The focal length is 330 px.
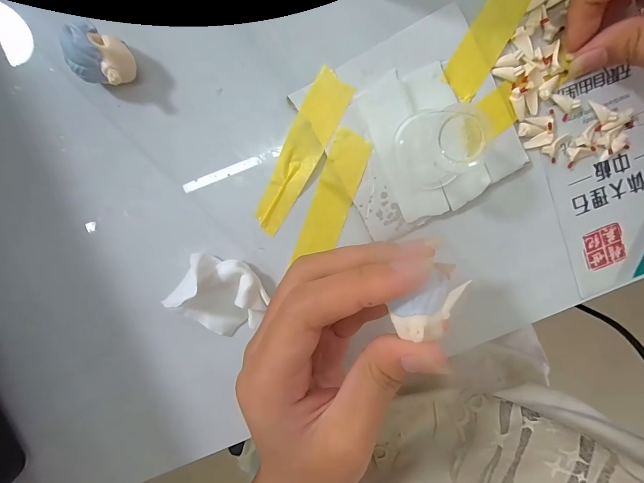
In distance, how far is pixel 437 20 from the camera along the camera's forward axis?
158 millimetres

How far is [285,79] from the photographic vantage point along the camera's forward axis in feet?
0.526

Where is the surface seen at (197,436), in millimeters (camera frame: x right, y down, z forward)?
(-70, 110, 183)

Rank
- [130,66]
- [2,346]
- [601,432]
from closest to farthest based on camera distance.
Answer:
1. [130,66]
2. [2,346]
3. [601,432]

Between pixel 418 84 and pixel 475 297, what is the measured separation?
11.5 cm

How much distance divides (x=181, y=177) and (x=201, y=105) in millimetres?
37

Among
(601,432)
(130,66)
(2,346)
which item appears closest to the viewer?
(130,66)

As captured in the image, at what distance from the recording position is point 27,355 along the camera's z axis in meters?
0.177

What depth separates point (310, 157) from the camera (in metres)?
0.162

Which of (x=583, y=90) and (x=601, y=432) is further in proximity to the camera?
(x=601, y=432)

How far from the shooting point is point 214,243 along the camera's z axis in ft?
0.543

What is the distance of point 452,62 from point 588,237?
0.399 feet

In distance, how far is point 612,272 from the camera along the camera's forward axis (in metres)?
0.183

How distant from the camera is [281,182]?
0.165 m

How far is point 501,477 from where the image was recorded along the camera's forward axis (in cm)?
18.1

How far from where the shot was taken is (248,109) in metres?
0.162

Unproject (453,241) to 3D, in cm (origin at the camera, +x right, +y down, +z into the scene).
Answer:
(7.1, 0.0, 17.6)

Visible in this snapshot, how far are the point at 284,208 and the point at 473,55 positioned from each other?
0.394 feet

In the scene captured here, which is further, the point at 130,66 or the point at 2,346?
the point at 2,346

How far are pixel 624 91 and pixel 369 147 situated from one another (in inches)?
5.44

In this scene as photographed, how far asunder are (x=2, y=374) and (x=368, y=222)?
20.5 centimetres

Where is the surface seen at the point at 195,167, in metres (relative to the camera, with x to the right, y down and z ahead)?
(-0.063, -0.037, 0.163)

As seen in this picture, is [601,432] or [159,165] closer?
[159,165]
